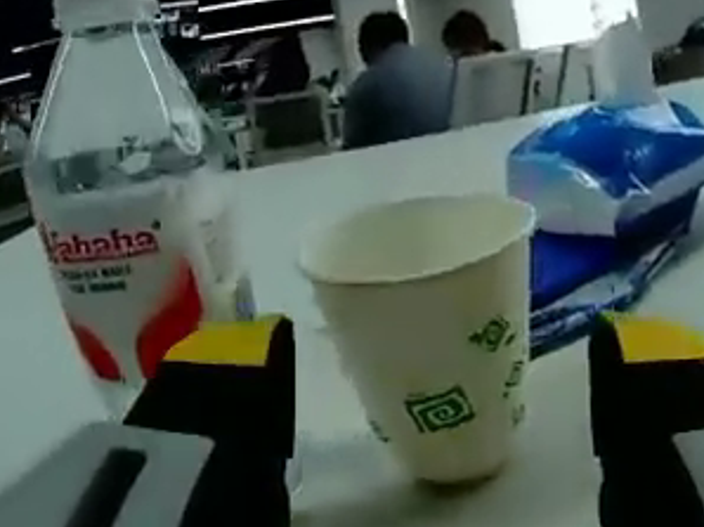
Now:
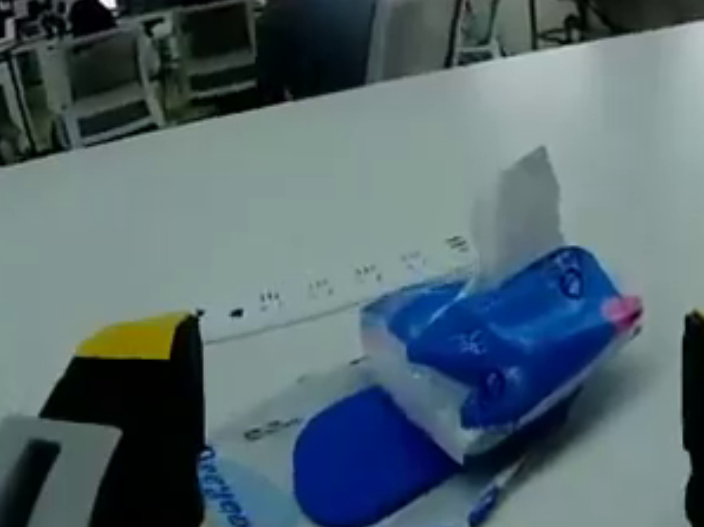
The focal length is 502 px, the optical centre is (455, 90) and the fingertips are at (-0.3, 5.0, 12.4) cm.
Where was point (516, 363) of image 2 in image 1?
[646, 142]
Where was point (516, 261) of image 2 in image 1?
[628, 96]
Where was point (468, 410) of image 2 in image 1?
[611, 188]
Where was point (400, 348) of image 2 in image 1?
[549, 157]
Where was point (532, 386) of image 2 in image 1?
[661, 163]
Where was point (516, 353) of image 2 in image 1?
[645, 133]
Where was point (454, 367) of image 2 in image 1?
[597, 157]
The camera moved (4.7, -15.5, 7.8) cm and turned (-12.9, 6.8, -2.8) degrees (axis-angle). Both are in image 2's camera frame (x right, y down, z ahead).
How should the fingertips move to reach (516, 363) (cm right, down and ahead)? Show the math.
In image 1: (646, 142)
Lens distortion: too large to triangulate
Estimated depth ≈ 20.6 cm
Right of the camera ≈ 2.8 cm
Down from the camera ≈ 12.6 cm
From the fingertips = (right, down, depth) - fingertips = (2.8, 12.6, 20.6) - (-0.3, 5.0, 12.4) = (3.1, 7.6, 8.2) cm
Between the fingers? no
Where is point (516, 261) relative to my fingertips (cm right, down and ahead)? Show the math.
In image 1: (628, 96)
Lens distortion: small
Corrected for the turn = (628, 96) rotated by (12.9, -6.8, 2.8) degrees = (569, -10)
Shift in y = -10 - 261 = -271 px
Pixels from centre = -10 - 90 = -100 px
Depth = (focal length * move down - pixels from centre * move ahead) / shift = (502 * (-15.5) - (-100) * 7.8) / (-271) = (-7781 - (-780)) / (-271) = -7001 / (-271) = 25.8 cm
Right of the camera ≈ 3.3 cm
Down from the camera ≈ 9.2 cm
From the fingertips = (right, down, depth) - fingertips = (3.3, 9.2, 25.8) - (-0.3, 5.0, 12.4) = (3.6, 4.2, 13.4) cm
Between the fingers? no
